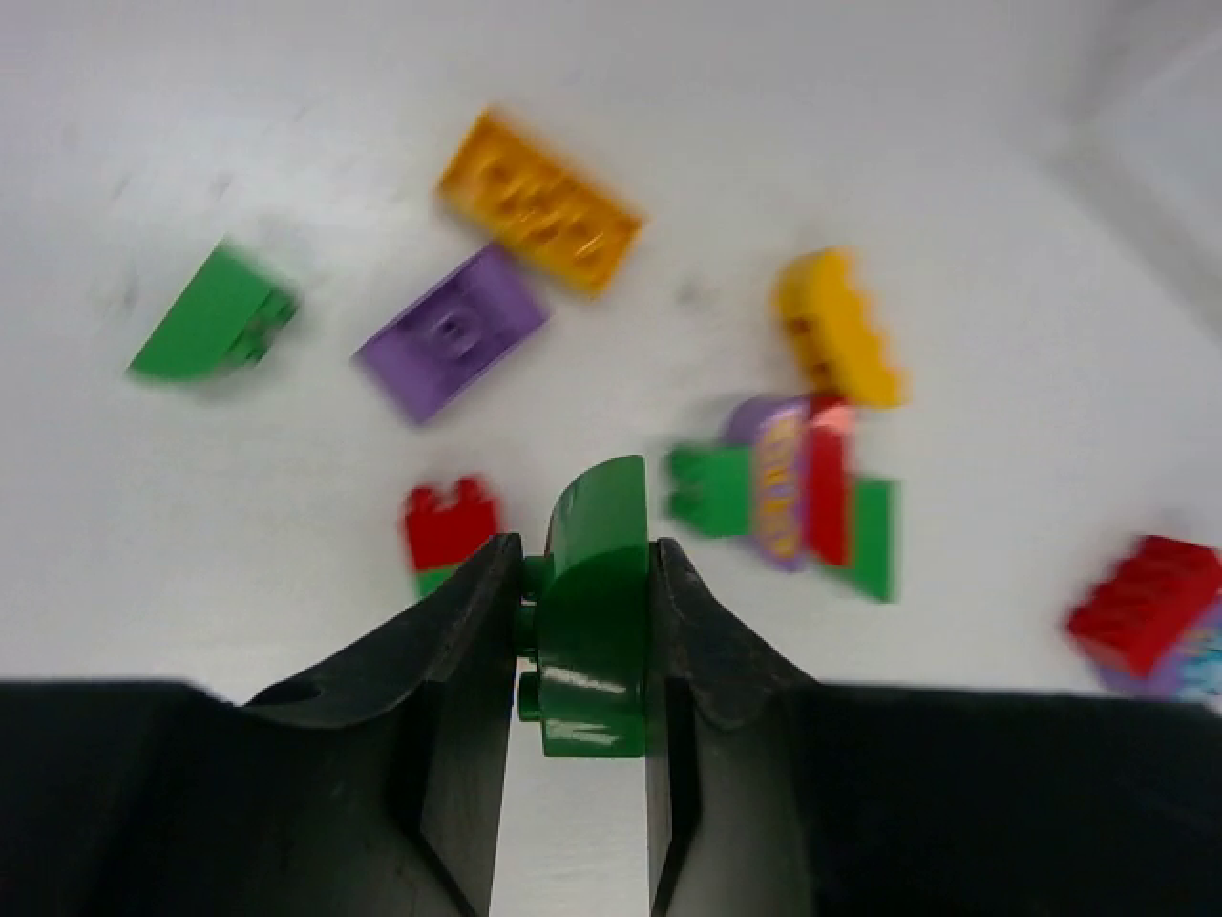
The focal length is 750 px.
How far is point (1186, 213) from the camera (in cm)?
28.7
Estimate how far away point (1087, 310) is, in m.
0.317
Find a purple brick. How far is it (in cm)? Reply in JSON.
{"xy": [482, 310], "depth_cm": 24.3}
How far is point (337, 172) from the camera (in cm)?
24.6
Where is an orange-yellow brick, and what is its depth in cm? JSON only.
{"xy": [548, 214], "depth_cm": 24.5}
